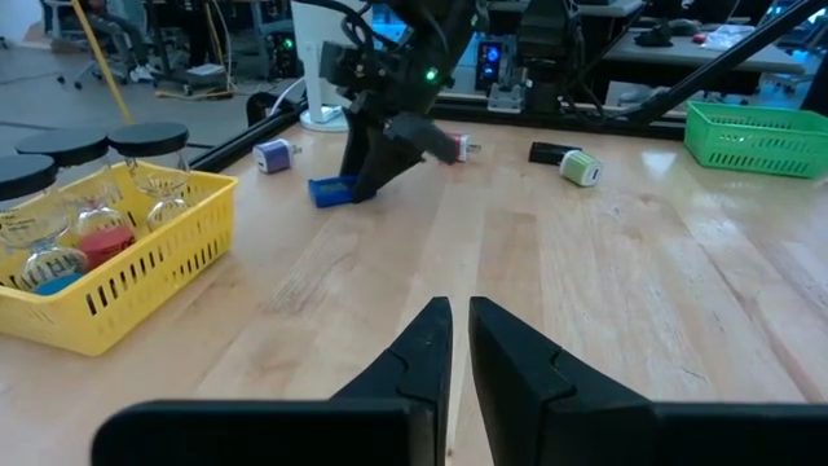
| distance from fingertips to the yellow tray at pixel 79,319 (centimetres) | 21.9 |
